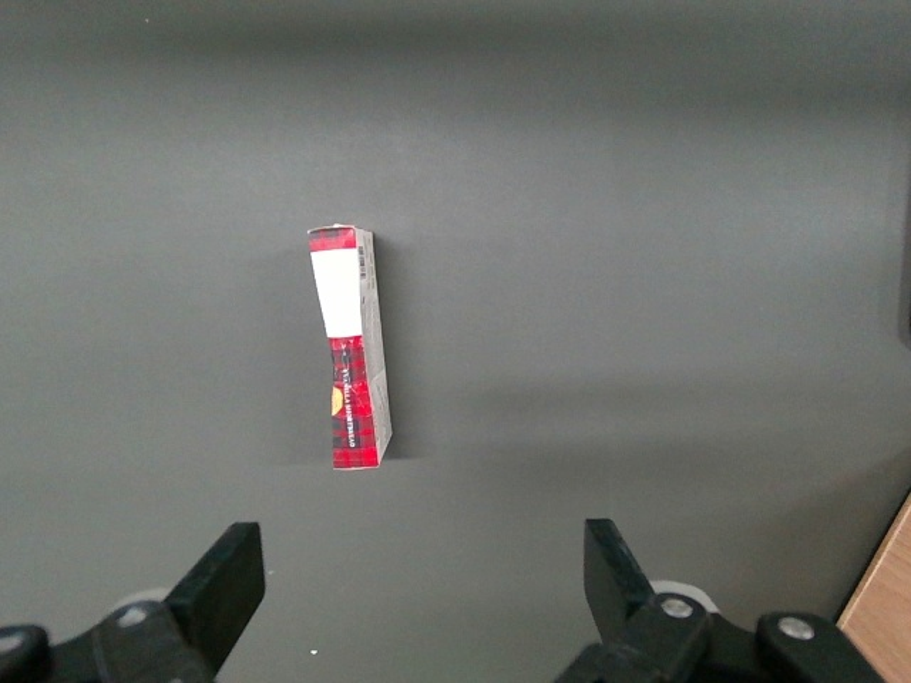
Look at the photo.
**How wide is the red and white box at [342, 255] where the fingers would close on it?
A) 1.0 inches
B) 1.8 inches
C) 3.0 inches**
B

